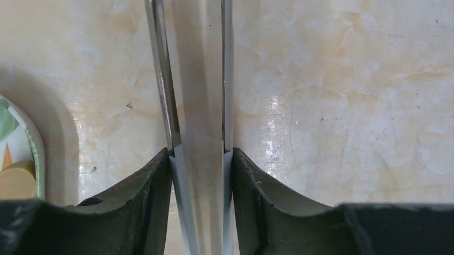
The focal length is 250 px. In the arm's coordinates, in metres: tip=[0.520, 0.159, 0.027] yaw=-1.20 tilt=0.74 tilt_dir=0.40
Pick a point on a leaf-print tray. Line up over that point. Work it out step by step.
Leaf-print tray: pixel (2, 137)
Going straight down, the gripper lands at: (202, 151)
Gap right in the image ≈ -0.119 m
Gap up in the image ≈ 0.010 m
Image right, in the arm's axes = (cos(yaw), sin(yaw)) = (cos(-1.20), sin(-1.20)) = (0.362, -0.932)
Image up, in the arm's axes = (-sin(yaw), cos(yaw)) = (0.932, 0.362)
Move = gap right × image right + gap up × image up = -0.119 × (0.362, -0.932) + 0.010 × (0.932, 0.362) = (-0.034, 0.115) m
Target = tip + move = (0.520, 0.159) + (-0.034, 0.115) = (0.486, 0.274) m
Length of the move = √((-0.034)² + 0.115²) = 0.120 m
Lined up before the move (within 0.02 m)? 0.120 ≥ 0.02, so no
